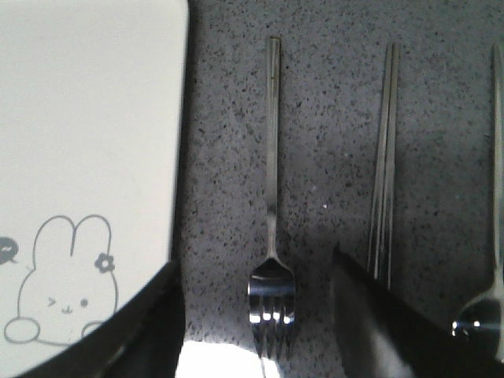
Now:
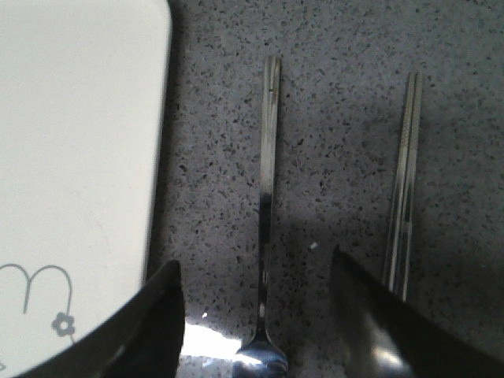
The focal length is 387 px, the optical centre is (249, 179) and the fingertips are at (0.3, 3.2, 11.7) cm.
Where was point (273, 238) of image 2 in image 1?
[279, 185]
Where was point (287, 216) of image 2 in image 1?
[290, 165]
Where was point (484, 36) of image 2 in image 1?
[449, 11]
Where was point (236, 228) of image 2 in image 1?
[248, 177]
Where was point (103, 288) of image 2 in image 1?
[137, 232]
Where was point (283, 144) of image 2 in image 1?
[285, 107]
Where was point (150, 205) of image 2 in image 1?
[175, 162]
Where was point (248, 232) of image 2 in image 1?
[258, 180]
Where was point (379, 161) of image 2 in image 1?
[366, 116]
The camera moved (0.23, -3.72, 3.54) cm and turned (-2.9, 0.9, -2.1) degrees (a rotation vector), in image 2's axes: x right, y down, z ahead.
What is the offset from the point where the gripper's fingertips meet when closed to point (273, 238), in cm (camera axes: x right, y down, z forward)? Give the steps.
Match in image 1: (279, 185)
Lens distortion: small
Without the rotation = (279, 185) rotated by (2.9, -0.9, 2.1) degrees = (273, 166)
Disparity in y = 166 - 238 = -72 px
Pixels from centre = 166 - 179 = -13 px
Depth = (focal length · move down - pixels from centre · move ahead) / disparity = (387 · (-3.72) - (-13) · 3.54) / (-72) = (-1439.64 - (-46.02)) / (-72) = -1393.62 / (-72) = 19.4 cm
Right of the camera = (x - centre x) · depth / focal length = (273 - 249) · 19.4 / 387 = 1.2 cm
Down from the camera = (y - centre y) · depth / focal length = (238 - 179) · 19.4 / 387 = 3.0 cm
From the fingertips = (right, down, depth) - fingertips = (1.2, 3.0, 19.4) - (0.3, 3.2, 11.7) = (0.9, -0.2, 7.7) cm
If I closed now, would that point be between the fingertips? no
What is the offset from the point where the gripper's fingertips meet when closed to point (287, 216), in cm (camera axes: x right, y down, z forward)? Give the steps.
Match in image 1: (290, 165)
Lens distortion: small
Without the rotation = (290, 165) rotated by (2.9, -0.9, 2.1) degrees = (285, 147)
Disparity in y = 147 - 216 = -69 px
Pixels from centre = 147 - 179 = -32 px
Depth = (focal length · move down - pixels from centre · move ahead) / disparity = (387 · (-3.72) - (-32) · 3.54) / (-69) = (-1439.64 - (-113.28)) / (-69) = -1326.36 / (-69) = 19.2 cm
Right of the camera = (x - centre x) · depth / focal length = (287 - 249) · 19.2 / 387 = 1.9 cm
Down from the camera = (y - centre y) · depth / focal length = (216 - 179) · 19.2 / 387 = 1.8 cm
From the fingertips = (right, down, depth) - fingertips = (1.9, 1.8, 19.2) - (0.3, 3.2, 11.7) = (1.6, -1.4, 7.5) cm
If I closed now, would that point be between the fingertips? no
